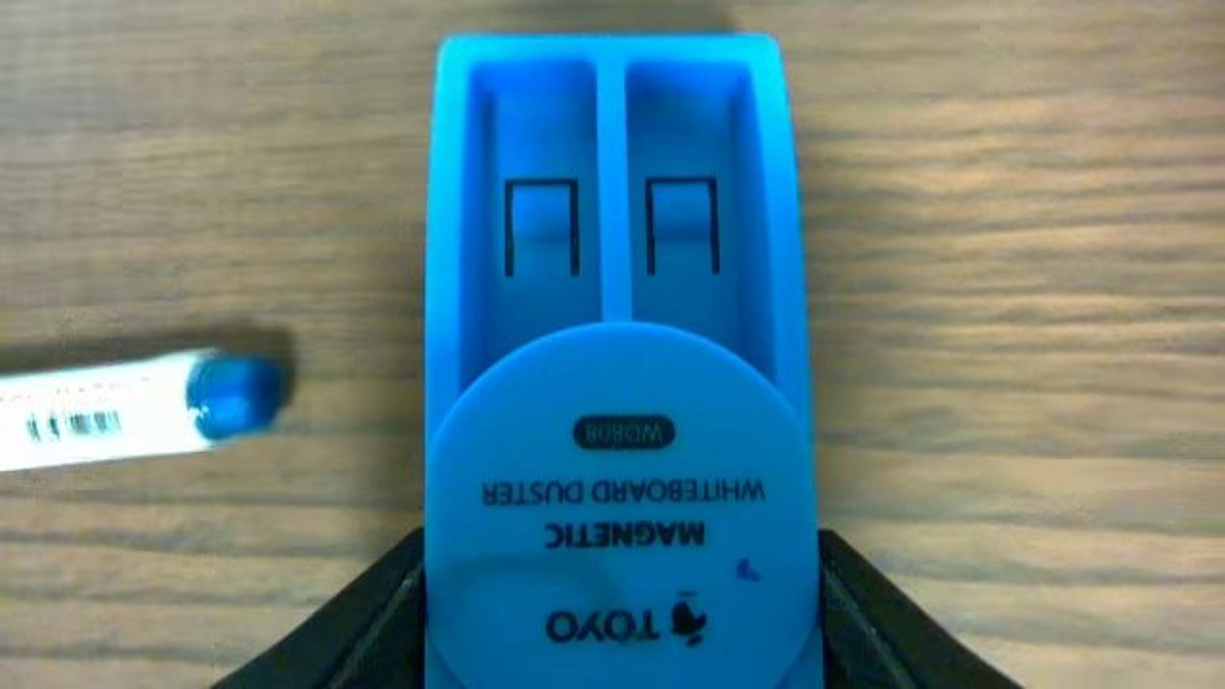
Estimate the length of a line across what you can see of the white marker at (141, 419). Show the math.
Actual span ≈ 1.5 cm
Edges: (136, 362), (145, 453)
Apparent span = √((145 - 136)² + (453 - 362)²) = 91 px
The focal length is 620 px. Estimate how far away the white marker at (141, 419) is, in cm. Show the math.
Depth = focal length × actual span / apparent span = 620 × 1.5 / 91 = 10.2 cm
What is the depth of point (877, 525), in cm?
11.1
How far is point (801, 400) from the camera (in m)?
0.084
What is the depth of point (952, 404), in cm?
11.2
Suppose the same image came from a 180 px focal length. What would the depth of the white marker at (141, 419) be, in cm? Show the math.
Depth = focal length × actual span / apparent span = 180 × 1.5 / 91 = 3.0 cm
